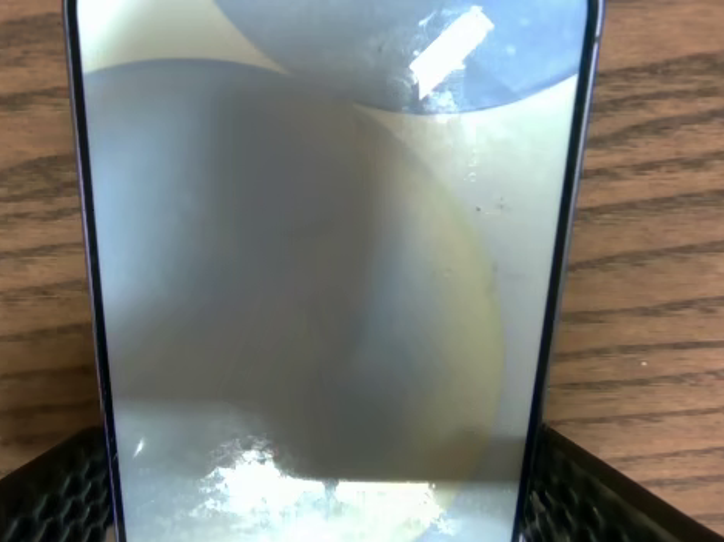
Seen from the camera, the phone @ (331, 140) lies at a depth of 0.079 meters.
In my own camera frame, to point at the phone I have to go up.
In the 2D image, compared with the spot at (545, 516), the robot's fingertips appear higher.
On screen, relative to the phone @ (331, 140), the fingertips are lower.
